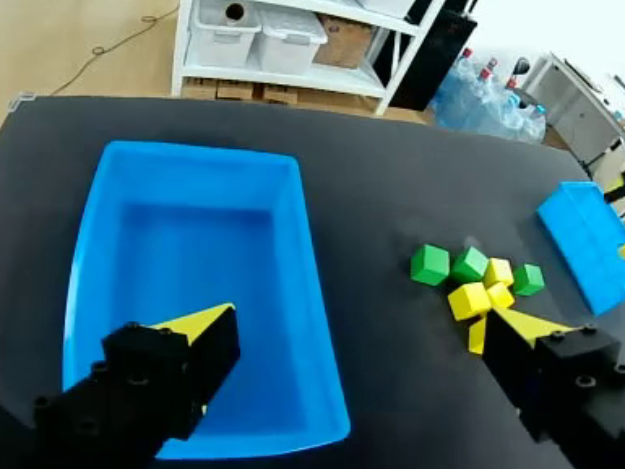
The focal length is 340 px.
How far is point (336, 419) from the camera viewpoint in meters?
0.188

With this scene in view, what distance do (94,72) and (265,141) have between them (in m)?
1.529

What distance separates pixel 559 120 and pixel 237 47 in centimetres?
283.9

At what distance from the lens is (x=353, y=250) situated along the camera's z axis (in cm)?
34.9

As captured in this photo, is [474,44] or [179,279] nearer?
[179,279]

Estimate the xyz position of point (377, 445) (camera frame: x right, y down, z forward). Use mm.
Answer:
(46, 177, 242)

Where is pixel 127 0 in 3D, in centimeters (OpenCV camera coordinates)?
(-139.3, -154.7, 173.5)

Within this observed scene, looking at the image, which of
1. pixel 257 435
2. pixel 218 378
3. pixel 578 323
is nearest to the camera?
pixel 218 378

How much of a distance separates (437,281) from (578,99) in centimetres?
307.1

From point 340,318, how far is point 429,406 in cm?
11.7

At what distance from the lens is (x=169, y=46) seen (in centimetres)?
156.8

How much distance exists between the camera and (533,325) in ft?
0.279

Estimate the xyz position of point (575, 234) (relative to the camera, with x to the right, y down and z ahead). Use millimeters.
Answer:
(406, 15, 421)

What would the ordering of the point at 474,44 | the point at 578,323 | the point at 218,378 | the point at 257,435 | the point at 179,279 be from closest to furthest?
the point at 218,378 → the point at 257,435 → the point at 179,279 → the point at 578,323 → the point at 474,44

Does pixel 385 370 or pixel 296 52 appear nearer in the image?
pixel 385 370

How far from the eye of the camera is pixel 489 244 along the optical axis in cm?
41.5

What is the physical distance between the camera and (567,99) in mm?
2254

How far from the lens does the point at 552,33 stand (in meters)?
1.896

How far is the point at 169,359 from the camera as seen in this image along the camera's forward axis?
0.071 m

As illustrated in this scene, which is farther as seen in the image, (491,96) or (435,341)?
(491,96)

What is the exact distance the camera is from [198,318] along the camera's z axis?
99mm

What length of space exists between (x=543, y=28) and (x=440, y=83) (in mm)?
1265

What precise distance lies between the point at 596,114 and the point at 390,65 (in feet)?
6.650
